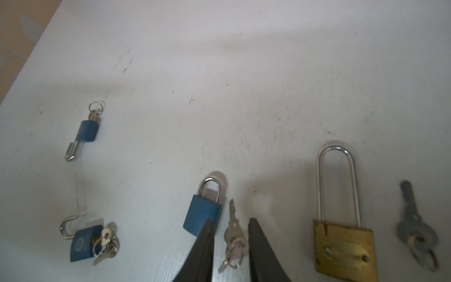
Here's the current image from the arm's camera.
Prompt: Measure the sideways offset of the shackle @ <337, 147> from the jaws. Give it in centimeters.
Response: 8 cm to the right

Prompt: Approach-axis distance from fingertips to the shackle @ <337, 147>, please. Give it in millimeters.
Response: roughly 37 mm

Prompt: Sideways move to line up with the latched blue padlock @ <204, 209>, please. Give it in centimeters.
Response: 2 cm to the left

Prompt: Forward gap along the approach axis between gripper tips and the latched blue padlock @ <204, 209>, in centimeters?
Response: roughly 2 cm

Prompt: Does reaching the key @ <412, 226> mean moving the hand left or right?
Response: right

